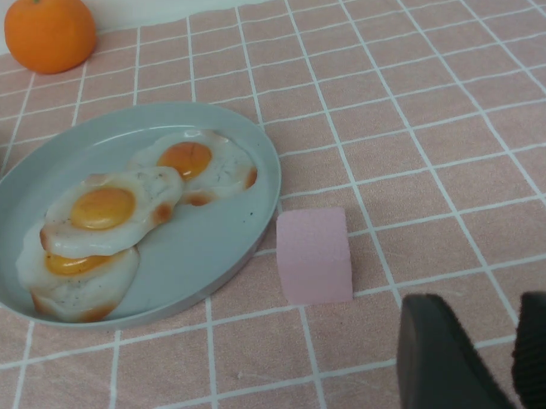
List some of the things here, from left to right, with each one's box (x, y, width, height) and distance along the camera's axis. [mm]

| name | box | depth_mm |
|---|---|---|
| fried egg | [16, 221, 123, 101] | 292 |
| fried egg | [40, 166, 144, 93] | 315 |
| fried egg | [127, 130, 130, 76] | 347 |
| pink block | [276, 207, 77, 97] | 251 |

